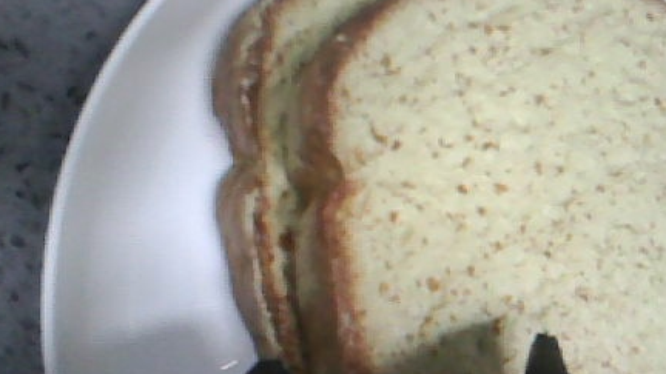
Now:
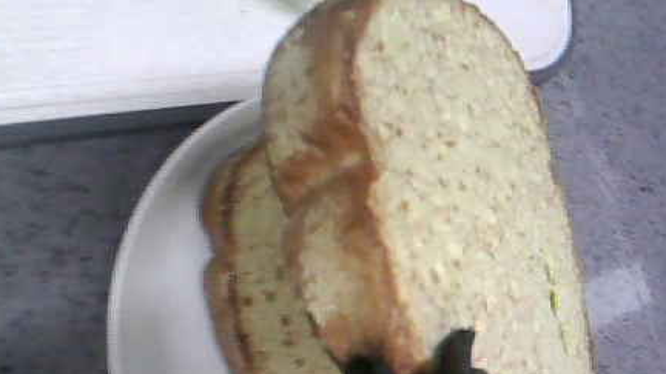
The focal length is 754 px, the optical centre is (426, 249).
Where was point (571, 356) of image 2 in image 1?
moved
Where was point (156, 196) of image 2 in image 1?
[130, 58]
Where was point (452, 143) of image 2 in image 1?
moved
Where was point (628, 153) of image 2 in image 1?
out of view
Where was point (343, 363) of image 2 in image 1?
on the gripper
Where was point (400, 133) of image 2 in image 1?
moved
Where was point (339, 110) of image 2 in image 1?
moved
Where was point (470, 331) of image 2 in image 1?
moved
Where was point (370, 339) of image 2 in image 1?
moved
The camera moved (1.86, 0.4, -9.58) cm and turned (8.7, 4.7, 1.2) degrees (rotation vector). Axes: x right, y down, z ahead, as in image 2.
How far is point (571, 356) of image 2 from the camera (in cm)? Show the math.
Match in image 1: it moved, so can't triangulate
Depth ≈ 16.2 cm
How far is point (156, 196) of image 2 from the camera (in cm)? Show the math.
Match in image 1: (130, 58)
Lens distortion: small
With the camera's turn undone = (130, 58) rotated by (-8.7, -4.7, -1.2) degrees = (62, 178)
Shift in x = 62 − 156 = -94 px
Pixels from centre = 62 − 426 = -364 px
Depth = (focal length × move right − pixels from centre × move ahead) / shift = (754 × 1.86 − (-364) × (-9.58)) / (-94) = (1402.44 − 3487.12) / (-94) = -2084.68 / (-94) = 22.2 cm
